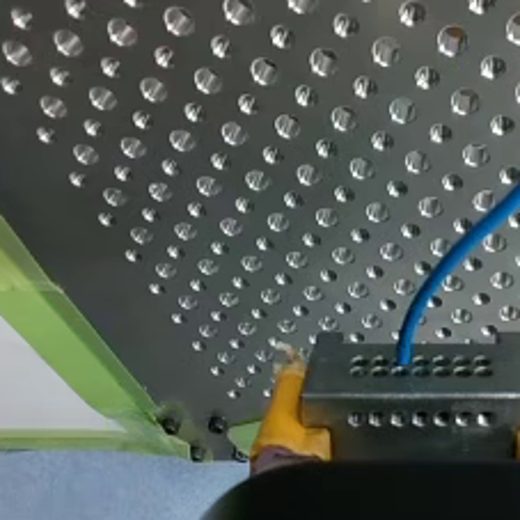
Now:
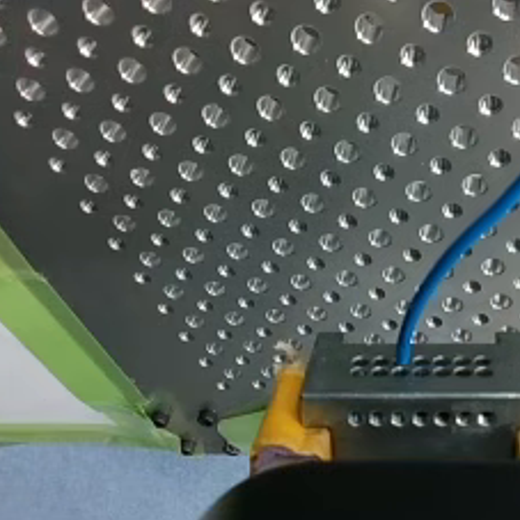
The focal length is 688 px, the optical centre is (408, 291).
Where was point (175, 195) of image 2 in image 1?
[192, 209]
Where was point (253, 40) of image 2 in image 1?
[272, 61]
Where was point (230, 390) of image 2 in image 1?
[241, 398]
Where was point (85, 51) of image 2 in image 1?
[109, 71]
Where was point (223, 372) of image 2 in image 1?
[234, 380]
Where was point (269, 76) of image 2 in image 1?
[287, 96]
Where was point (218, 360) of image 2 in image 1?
[230, 369]
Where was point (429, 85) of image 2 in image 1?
[443, 106]
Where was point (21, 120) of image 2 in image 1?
[44, 136]
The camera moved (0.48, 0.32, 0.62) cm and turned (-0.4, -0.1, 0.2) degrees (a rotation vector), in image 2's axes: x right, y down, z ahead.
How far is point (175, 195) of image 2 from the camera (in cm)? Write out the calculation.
In image 1: (192, 209)
Lens distortion: small
With the camera's turn undone = (192, 209) rotated by (0.4, 0.1, -0.2) degrees = (193, 205)
Shift in x = 193 - 175 = 18 px
Pixels from centre = 193 - 408 = -215 px
Depth = (focal length × move right - pixels from centre × move ahead) / shift = (688 × 0.48 - (-215) × 0.62) / 18 = (330.24 - (-133.3)) / 18 = 463.54 / 18 = 25.8 cm
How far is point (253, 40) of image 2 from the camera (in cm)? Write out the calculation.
In image 1: (272, 61)
Lens distortion: small
With the camera's turn undone = (272, 61) rotated by (0.4, 0.1, -0.2) degrees = (272, 56)
Shift in x = 272 - 253 = 19 px
Pixels from centre = 272 - 408 = -136 px
Depth = (focal length × move right - pixels from centre × move ahead) / shift = (688 × 0.48 - (-136) × 0.62) / 19 = (330.24 - (-84.32)) / 19 = 414.56 / 19 = 21.8 cm
